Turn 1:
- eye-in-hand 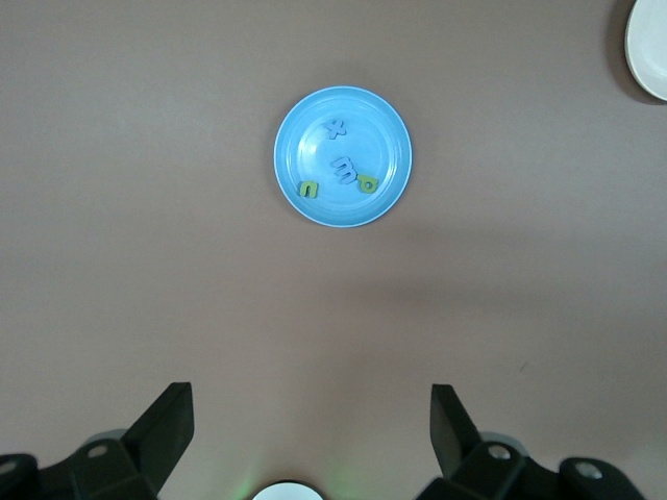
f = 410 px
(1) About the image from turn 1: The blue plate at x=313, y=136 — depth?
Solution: 59.1cm.
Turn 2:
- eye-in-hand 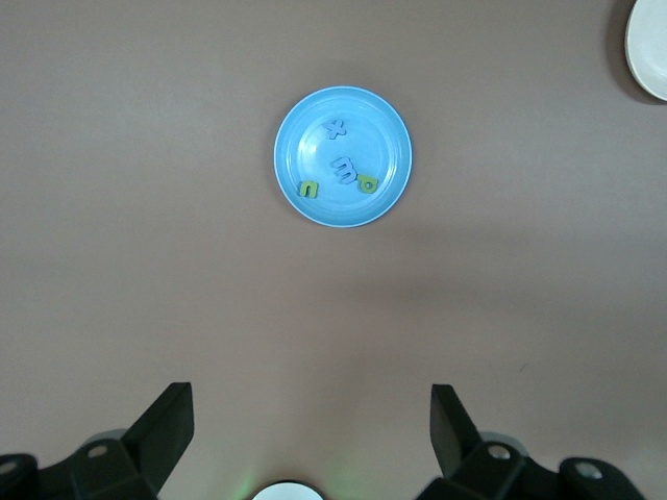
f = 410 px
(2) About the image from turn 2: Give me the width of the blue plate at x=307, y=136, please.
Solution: 20.1cm.
